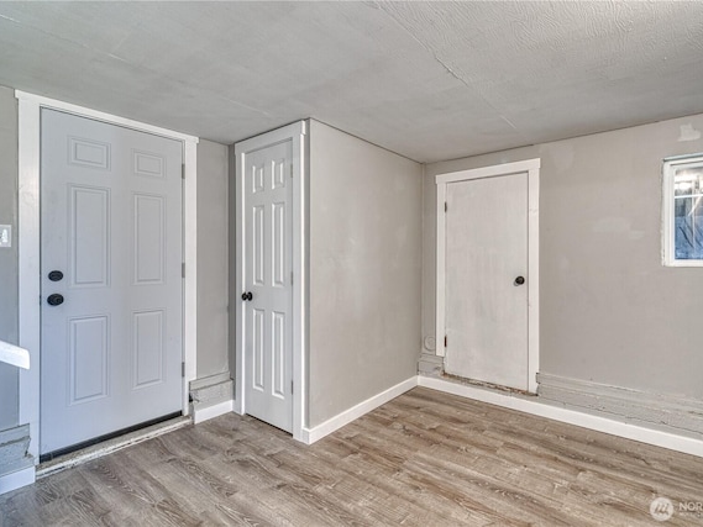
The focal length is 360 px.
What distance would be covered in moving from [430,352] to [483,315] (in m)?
0.70

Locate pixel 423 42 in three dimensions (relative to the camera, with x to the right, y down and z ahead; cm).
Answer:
(32, -99, 162)

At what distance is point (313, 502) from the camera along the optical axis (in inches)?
75.5

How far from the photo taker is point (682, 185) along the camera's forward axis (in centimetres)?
242

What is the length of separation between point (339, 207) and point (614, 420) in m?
2.57

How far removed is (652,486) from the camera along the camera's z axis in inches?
77.3

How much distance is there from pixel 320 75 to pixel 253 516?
2.28m

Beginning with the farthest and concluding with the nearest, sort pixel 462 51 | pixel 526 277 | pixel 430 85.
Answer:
pixel 526 277 > pixel 430 85 > pixel 462 51

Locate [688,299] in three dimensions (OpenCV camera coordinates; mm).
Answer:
(2273, 241, 2333)

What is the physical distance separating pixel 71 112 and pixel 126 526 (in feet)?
7.79

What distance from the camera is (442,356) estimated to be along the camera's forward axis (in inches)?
140

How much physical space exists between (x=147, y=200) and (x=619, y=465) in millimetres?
3619

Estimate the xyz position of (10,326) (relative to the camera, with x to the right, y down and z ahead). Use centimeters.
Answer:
(-193, 36, 215)

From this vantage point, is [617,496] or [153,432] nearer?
[617,496]

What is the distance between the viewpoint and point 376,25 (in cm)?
150

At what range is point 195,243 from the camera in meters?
2.97

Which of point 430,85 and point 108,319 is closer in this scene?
point 430,85

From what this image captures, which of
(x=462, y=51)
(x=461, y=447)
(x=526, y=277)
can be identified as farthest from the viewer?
(x=526, y=277)

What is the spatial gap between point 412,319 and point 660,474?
208 cm

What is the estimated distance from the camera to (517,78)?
75.6 inches

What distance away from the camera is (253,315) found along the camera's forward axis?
298 centimetres

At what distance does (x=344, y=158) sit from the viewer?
282 centimetres
